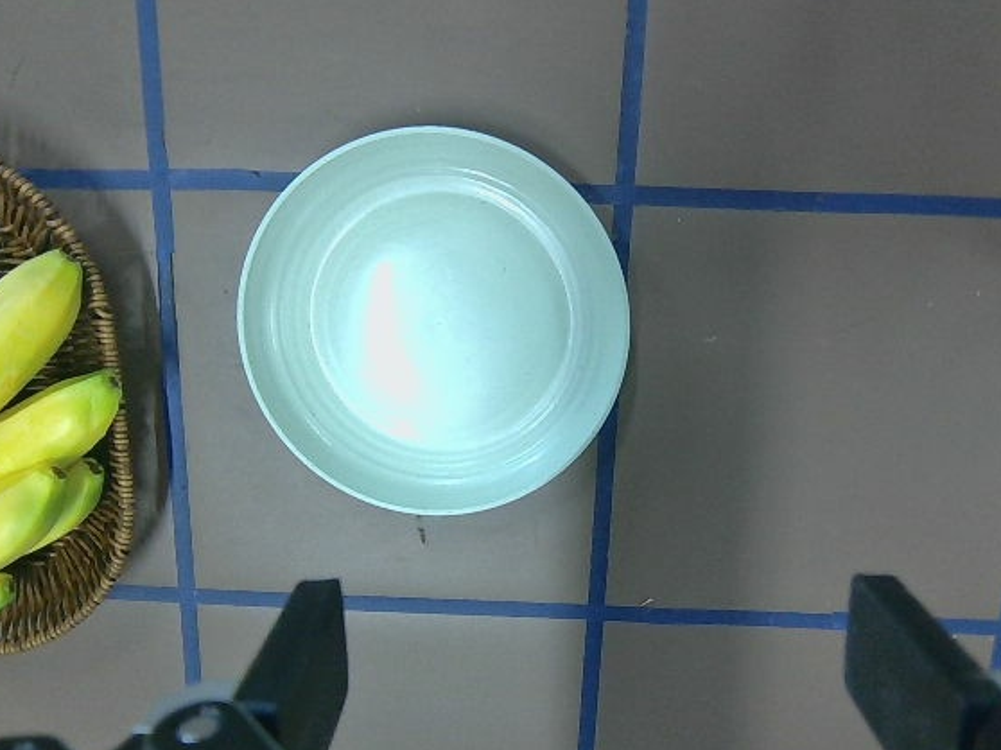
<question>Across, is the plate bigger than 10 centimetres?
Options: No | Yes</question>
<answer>Yes</answer>
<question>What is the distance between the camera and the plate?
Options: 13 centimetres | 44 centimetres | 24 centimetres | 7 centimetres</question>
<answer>44 centimetres</answer>
